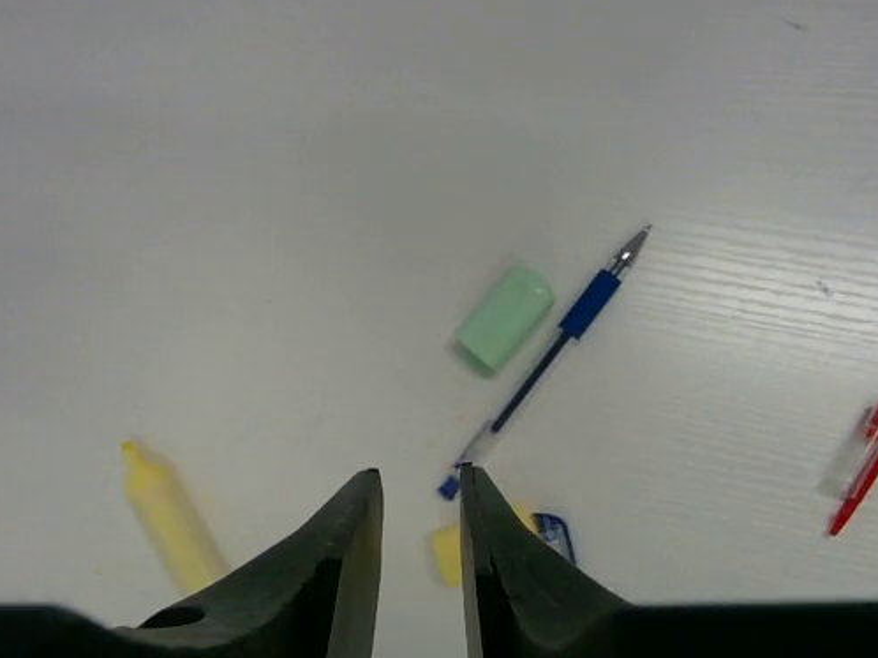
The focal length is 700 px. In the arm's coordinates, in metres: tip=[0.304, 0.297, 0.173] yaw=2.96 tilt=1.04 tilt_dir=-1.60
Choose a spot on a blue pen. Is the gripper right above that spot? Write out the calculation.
Blue pen: pixel (595, 297)
Going straight down, the gripper lands at: (524, 491)
Gap right in the image ≈ 0.033 m
Gap up in the image ≈ 0.077 m
Image right, in the arm's axes = (cos(yaw), sin(yaw)) = (cos(2.96), sin(2.96)) = (-0.984, 0.181)
Image up, in the arm's axes = (-sin(yaw), cos(yaw)) = (-0.181, -0.984)
Move = gap right * image right + gap up * image up = 0.033 * (-0.984, 0.181) + 0.077 * (-0.181, -0.984) = (-0.046, -0.070) m
Goal = tip + move = (0.304, 0.297) + (-0.046, -0.070) = (0.258, 0.227) m
Distance to move = sqrt((-0.046)^2 + (-0.070)^2) = 0.084 m
Lined up (within 0.02 m)? 0.084 >= 0.02, so no
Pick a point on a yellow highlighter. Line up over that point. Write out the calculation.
Yellow highlighter: pixel (177, 530)
Going straight down, the gripper lands at: (524, 491)
Gap right in the image ≈ -0.157 m
Gap up in the image ≈ -0.016 m
Image right, in the arm's axes = (cos(yaw), sin(yaw)) = (cos(2.96), sin(2.96)) = (-0.984, 0.181)
Image up, in the arm's axes = (-sin(yaw), cos(yaw)) = (-0.181, -0.984)
Move = gap right * image right + gap up * image up = -0.157 * (-0.984, 0.181) + (-0.016) * (-0.181, -0.984) = (0.157, -0.013) m
Goal = tip + move = (0.304, 0.297) + (0.157, -0.013) = (0.461, 0.284) m
Distance to move = sqrt(0.157^2 + (-0.013)^2) = 0.158 m
Lined up already (within 0.02 m)? 0.158 >= 0.02, so no
